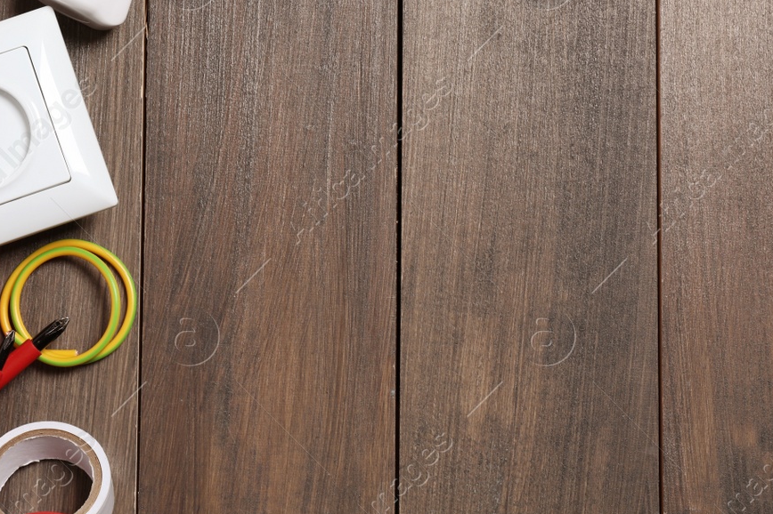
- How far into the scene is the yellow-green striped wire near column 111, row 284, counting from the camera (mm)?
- approximately 485 mm
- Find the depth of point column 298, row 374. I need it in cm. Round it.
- approximately 50 cm
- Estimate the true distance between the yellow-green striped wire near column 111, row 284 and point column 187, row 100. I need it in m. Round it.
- approximately 0.08 m
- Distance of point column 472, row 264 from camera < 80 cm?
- yes
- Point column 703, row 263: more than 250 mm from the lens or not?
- yes
